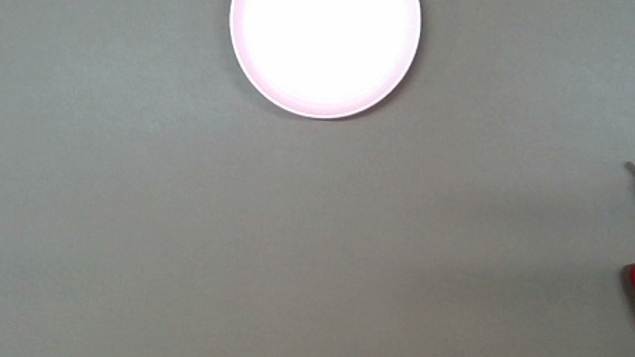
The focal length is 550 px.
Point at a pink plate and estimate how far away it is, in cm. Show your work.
Position in the image: (323, 17)
Endpoints: (231, 19), (420, 19)
Size in the image = 420 - 231 = 189 px
Physical size: about 19.8 cm
Distance from the camera = focal length * physical size / size in the image = 550 * 19.8 / 189 = 57.6 cm
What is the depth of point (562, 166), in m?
0.600
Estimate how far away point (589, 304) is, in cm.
62.1
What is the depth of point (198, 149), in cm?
60.7
